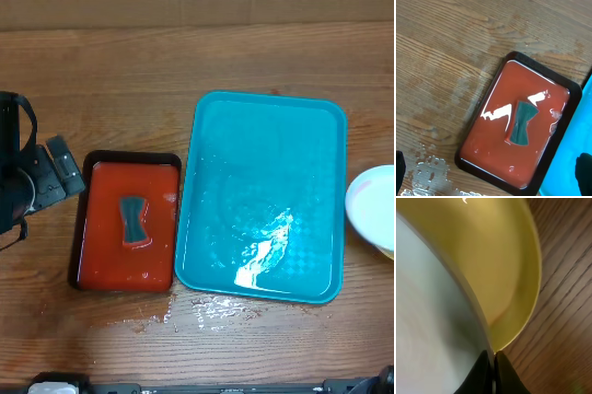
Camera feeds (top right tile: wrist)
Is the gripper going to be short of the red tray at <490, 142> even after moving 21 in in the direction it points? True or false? False
